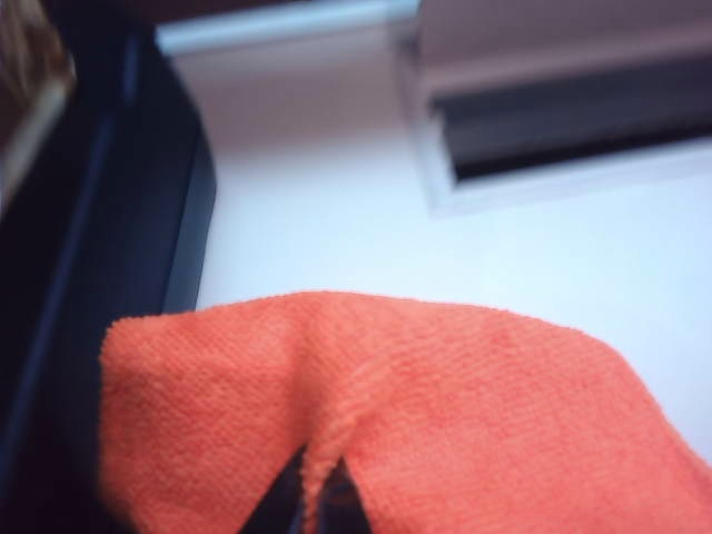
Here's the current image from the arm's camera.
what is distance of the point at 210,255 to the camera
24.7 centimetres
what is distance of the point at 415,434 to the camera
10.3 centimetres
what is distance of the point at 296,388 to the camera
10.5 centimetres
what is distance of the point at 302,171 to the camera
27.1 centimetres
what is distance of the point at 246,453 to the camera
10.1 centimetres
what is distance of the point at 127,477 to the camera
10.5 centimetres
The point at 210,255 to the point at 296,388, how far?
15.8 centimetres
